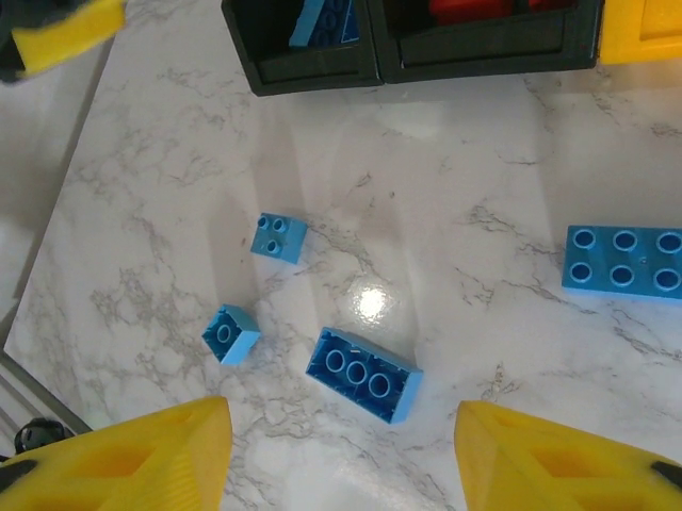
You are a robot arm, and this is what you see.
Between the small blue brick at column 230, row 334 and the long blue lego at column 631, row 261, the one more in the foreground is the long blue lego.
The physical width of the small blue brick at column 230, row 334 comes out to 3.7 cm.
